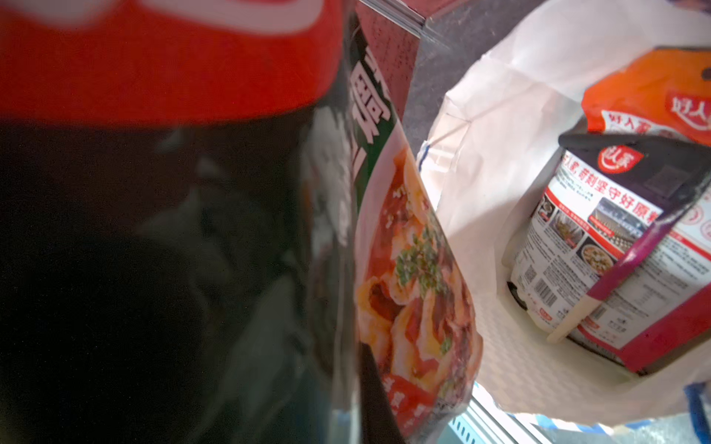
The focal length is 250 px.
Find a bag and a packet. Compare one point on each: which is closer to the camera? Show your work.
Bag: at (507, 111), depth: about 27.9 cm
Packet: at (626, 185), depth: about 23.2 cm
Comparison: 23.2 < 27.9
Answer: packet
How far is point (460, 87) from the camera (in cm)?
24.7
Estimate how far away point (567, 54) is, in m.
0.21
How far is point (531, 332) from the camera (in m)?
0.34
